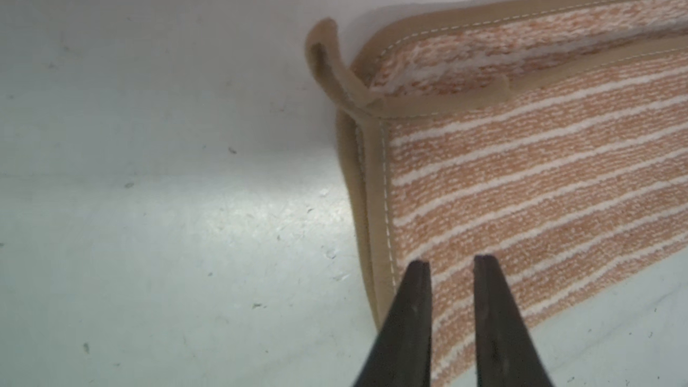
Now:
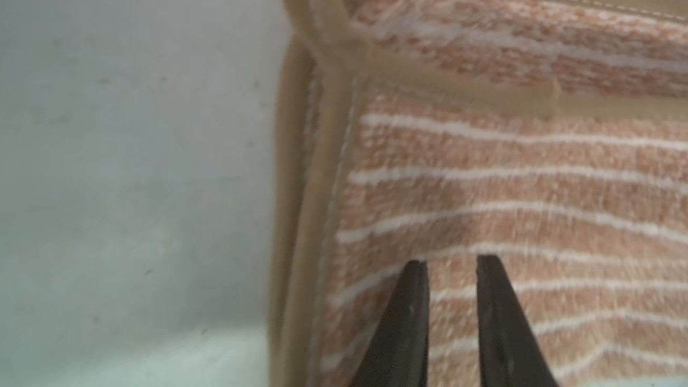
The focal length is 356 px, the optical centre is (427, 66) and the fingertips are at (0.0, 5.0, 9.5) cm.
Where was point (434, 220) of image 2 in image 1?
[460, 197]
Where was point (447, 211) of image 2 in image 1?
[467, 188]
